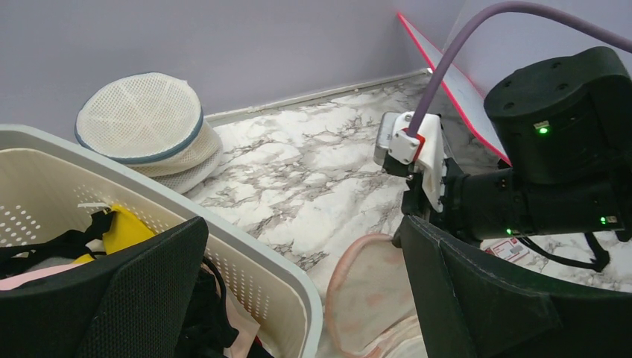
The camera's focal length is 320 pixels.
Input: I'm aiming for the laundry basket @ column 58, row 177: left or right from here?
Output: Left
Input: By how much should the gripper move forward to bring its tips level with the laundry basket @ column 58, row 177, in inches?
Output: ~5.6 in
